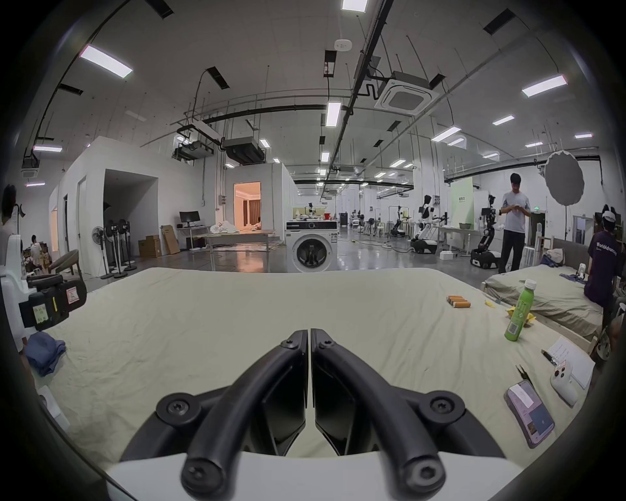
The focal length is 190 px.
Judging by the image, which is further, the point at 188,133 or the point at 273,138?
the point at 273,138

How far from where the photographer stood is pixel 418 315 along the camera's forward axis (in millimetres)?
516

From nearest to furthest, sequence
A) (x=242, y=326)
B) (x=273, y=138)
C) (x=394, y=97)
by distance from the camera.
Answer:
(x=242, y=326), (x=394, y=97), (x=273, y=138)

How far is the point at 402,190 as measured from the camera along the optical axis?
7562 mm

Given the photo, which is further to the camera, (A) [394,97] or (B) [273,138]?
(B) [273,138]

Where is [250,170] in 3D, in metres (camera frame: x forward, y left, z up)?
(6.485, 2.441, 3.105)

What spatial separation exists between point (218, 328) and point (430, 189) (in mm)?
7548

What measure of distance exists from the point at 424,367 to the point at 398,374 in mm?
64

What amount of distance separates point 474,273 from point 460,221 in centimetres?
234.1

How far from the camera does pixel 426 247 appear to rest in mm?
4166

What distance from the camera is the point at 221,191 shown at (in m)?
6.294

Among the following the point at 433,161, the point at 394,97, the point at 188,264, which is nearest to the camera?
the point at 394,97

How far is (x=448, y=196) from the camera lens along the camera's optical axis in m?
5.767

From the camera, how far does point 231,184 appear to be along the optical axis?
6551 millimetres

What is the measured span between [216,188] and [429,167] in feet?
26.188

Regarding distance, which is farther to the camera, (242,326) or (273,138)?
(273,138)

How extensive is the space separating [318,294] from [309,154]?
907.9 centimetres

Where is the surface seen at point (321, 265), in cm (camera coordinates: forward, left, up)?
(216.9, -9.8, -16.5)

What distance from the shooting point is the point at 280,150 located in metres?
8.394

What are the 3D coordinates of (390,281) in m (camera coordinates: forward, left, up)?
(0.848, -0.375, -0.148)

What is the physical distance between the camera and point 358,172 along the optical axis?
811.6cm

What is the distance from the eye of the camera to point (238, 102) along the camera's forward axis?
179.80 inches

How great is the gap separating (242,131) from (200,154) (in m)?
2.709
